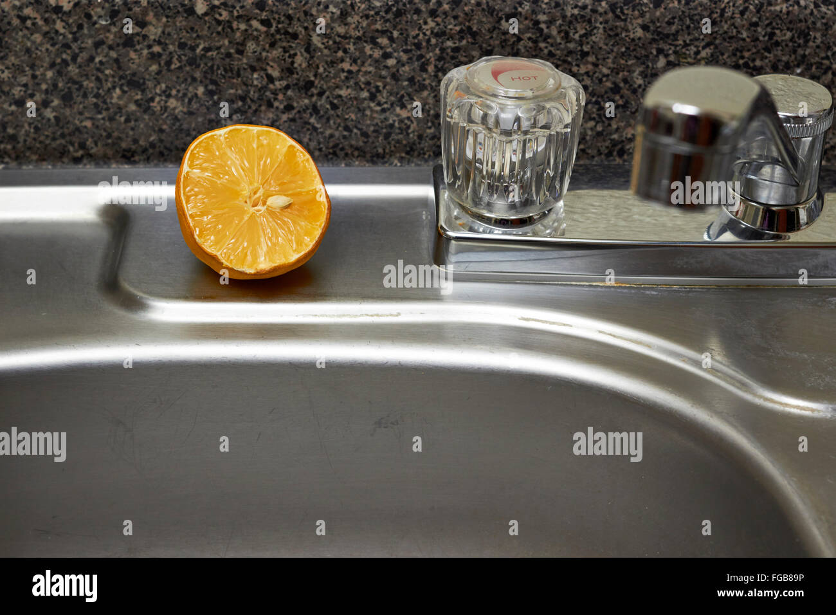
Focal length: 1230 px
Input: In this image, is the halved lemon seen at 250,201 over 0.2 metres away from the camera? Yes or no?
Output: yes
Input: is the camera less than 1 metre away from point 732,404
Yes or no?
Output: yes
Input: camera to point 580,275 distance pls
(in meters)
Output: about 0.494 metres
